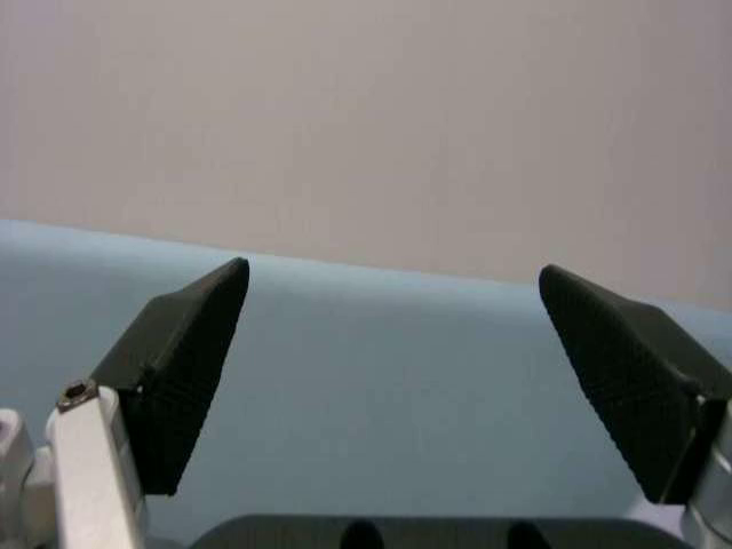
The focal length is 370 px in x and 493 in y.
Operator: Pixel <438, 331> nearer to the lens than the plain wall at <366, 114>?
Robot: yes
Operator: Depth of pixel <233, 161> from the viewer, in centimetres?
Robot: 67.2
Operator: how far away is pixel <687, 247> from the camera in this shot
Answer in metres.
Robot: 0.699
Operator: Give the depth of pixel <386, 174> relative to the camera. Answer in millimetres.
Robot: 679
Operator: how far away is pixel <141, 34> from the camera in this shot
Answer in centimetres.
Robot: 64.8
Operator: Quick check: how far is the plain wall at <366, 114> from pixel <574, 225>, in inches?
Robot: 16.4
